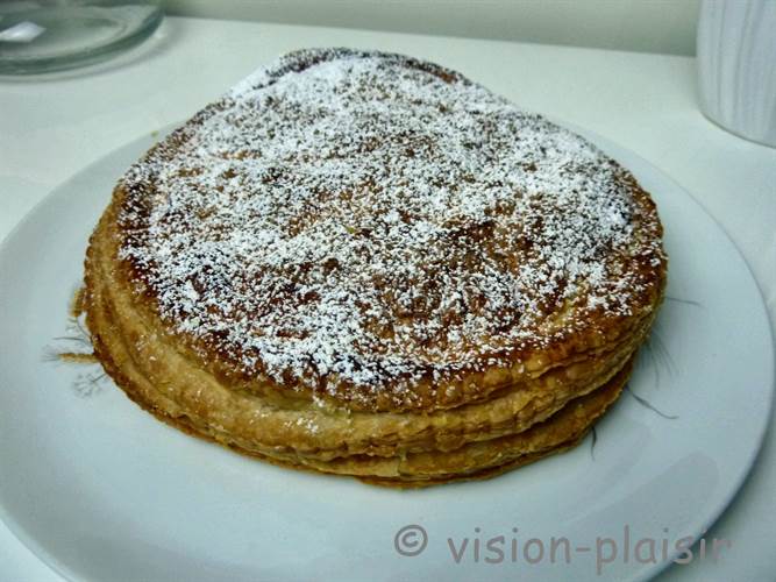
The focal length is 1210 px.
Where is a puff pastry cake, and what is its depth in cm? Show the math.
Position in the image: (376, 272)
Opposite edges: (87, 258), (660, 286)
Size in the image = √((660 - 87)² + (286 - 258)²) = 574 px
Physical size ≈ 20.0 cm
Distance = focal length · physical size / size in the image = 1210 · 20.0 / 574 = 42.2 cm
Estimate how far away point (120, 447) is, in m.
0.415
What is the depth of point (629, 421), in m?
0.423
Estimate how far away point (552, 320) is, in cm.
40.9
